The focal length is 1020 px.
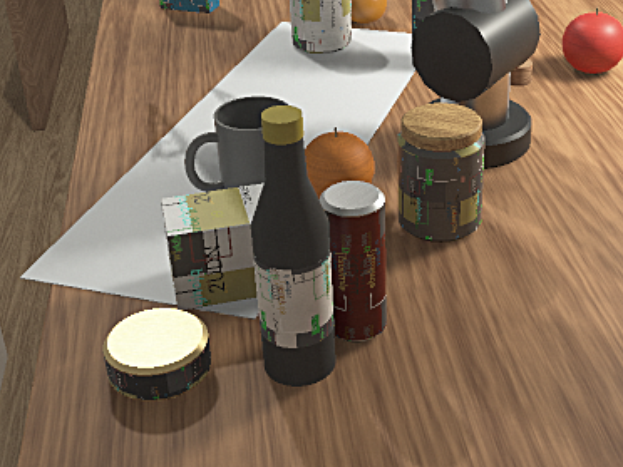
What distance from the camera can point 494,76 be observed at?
1.058 metres

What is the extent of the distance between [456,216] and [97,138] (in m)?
0.477

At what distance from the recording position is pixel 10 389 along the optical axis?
2076 millimetres

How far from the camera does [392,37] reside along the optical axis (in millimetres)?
1451

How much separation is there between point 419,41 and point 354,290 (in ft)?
1.176

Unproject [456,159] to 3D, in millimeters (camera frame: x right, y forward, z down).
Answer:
(135, 945, -69)

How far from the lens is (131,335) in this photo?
846 mm

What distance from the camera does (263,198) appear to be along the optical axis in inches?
29.99

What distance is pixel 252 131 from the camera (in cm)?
100.7

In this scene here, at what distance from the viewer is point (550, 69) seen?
1.336 m

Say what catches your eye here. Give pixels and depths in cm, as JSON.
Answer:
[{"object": "can", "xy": [158, 354], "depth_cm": 82.4}, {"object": "jar", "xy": [320, 2], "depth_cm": 136.5}, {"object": "bottle", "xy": [292, 258], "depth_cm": 76.6}]

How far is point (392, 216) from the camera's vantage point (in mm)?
1045

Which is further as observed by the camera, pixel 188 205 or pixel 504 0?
pixel 504 0

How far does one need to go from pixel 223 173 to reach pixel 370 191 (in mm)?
268

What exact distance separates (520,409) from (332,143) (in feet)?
1.183

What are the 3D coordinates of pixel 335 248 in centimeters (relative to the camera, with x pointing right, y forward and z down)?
(2.0, 82.6, 1.2)
